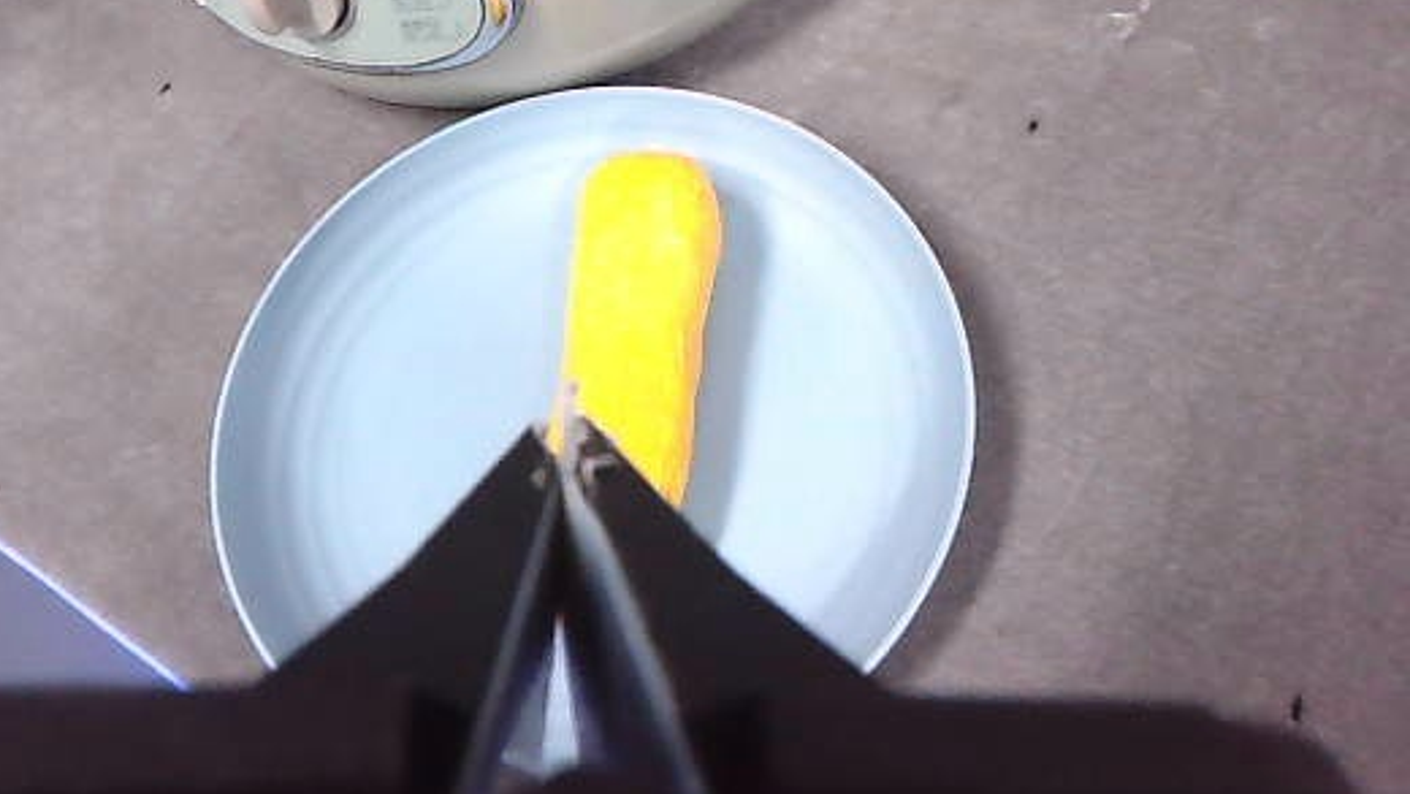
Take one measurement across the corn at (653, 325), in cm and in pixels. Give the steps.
True size ≈ 3.8 cm
Edge pixels: (567, 313), (706, 333)
Size in the image = √((706 − 567)² + (333 − 313)²) = 140 px
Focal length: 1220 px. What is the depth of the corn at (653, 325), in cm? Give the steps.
Distance = focal length × true size / size in the image = 1220 × 3.8 / 140 = 33.1 cm
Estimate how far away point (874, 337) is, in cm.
32.8
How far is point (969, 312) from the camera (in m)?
0.334
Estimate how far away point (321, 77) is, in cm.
39.7
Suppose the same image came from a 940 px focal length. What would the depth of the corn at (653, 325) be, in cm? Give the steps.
Distance = focal length × true size / size in the image = 940 × 3.8 / 140 = 25.5 cm
